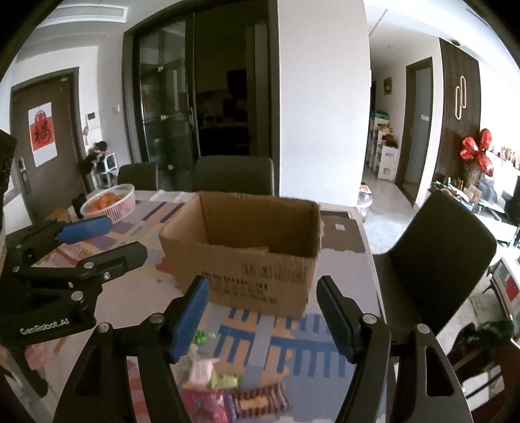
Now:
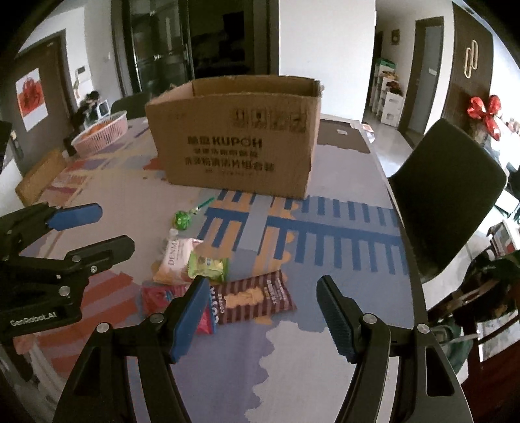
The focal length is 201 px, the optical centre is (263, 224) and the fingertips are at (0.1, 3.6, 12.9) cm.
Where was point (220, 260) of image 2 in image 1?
[235, 376]
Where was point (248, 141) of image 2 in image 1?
[256, 284]
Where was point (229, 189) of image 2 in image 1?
[238, 307]
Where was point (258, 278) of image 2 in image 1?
[264, 389]
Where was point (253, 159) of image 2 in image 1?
[259, 294]
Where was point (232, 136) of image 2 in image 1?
[241, 279]
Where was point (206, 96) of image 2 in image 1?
[217, 247]
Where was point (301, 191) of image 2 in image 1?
[300, 314]
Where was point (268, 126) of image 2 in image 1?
[273, 277]
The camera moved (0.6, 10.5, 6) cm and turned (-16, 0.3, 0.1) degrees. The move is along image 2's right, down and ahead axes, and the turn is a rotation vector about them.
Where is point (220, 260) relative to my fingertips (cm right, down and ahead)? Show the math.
Same point in image 1: (235, 376)
Lens distortion: too large to triangulate
Depth by eye ≈ 21.0 cm
Right of the camera = (x − centre x) × depth / focal length = (220 − 263) × 21.0 / 201 = -4.5 cm
Down from the camera = (y − centre y) × depth / focal length = (260 − 224) × 21.0 / 201 = 3.8 cm
From the fingertips = (right, down, depth) − fingertips = (-4.5, 3.8, 21.0) − (0.1, 3.6, 12.9) = (-4.6, 0.2, 8.1) cm
Would the fingertips close on that exact spot? no
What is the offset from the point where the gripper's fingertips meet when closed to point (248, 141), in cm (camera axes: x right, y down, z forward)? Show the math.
Same point in image 1: (256, 284)
Lens distortion: too large to triangulate
Depth by eye ≈ 22.6 cm
Right of the camera ≈ -1.7 cm
Down from the camera ≈ -9.9 cm
From the fingertips = (right, down, depth) − fingertips = (-1.7, -9.9, 22.6) − (0.1, 3.6, 12.9) = (-1.8, -13.5, 9.7) cm
Would the fingertips close on that exact spot? no
